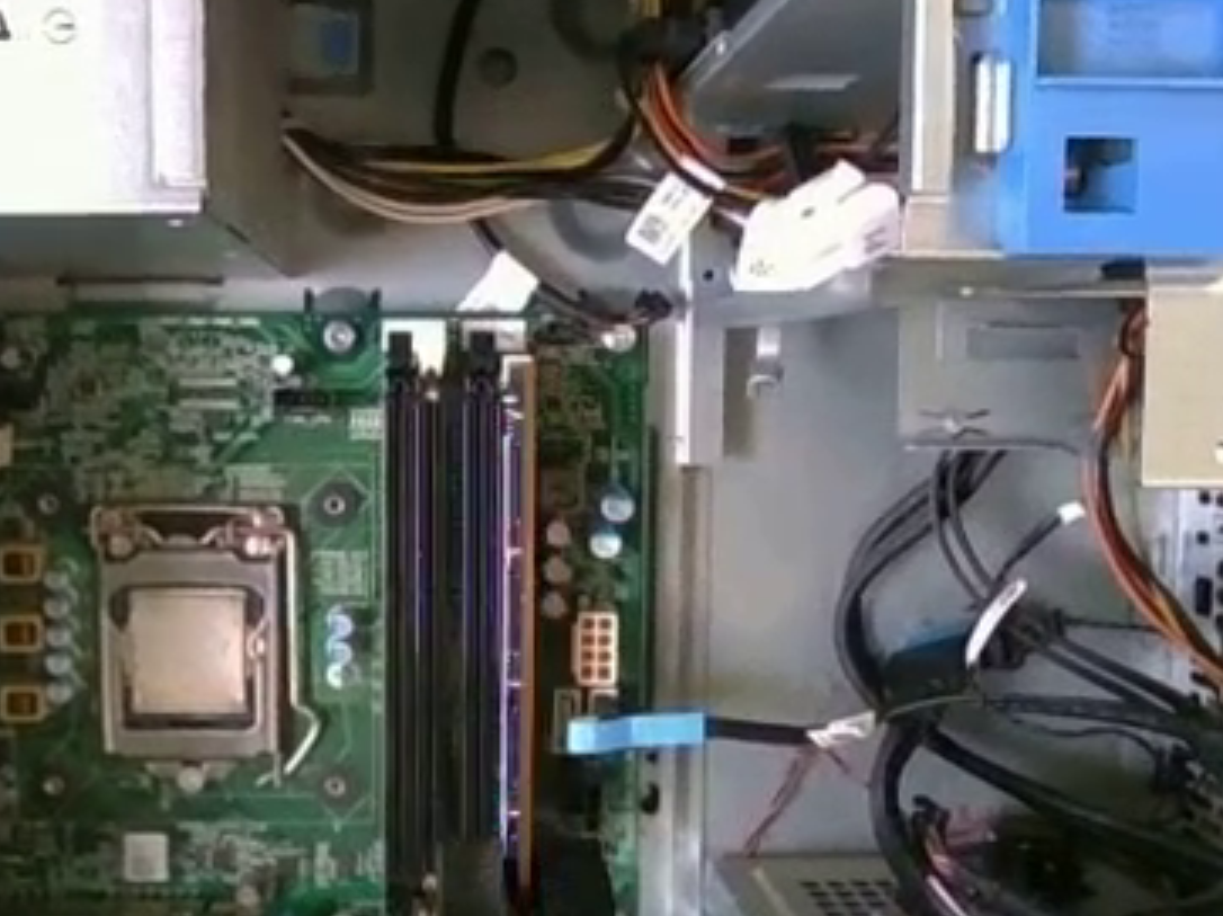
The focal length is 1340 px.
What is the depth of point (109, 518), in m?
0.345
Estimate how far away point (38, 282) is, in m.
0.350
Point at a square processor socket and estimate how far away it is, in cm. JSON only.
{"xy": [190, 579], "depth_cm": 34.7}
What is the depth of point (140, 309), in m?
0.348
